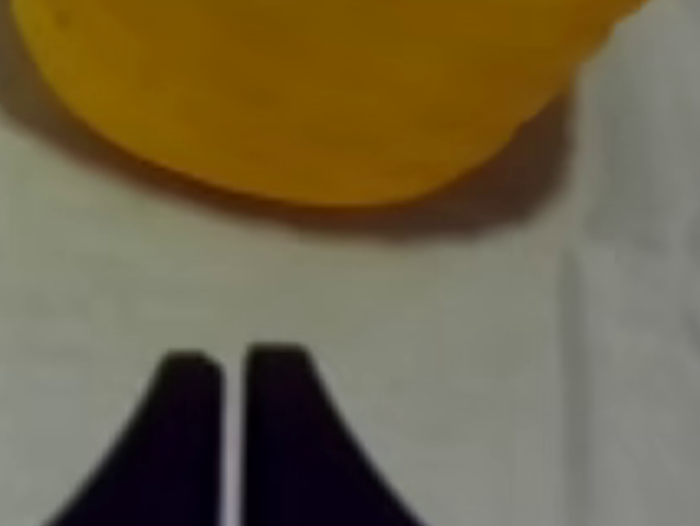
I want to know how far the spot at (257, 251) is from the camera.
33.0 centimeters

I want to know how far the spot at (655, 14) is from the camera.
43.6 centimeters

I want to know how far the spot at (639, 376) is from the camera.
33.8 centimeters

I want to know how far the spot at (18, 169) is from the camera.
32.5 centimeters

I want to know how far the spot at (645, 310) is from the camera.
35.3 centimeters

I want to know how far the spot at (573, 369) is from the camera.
33.4 centimeters

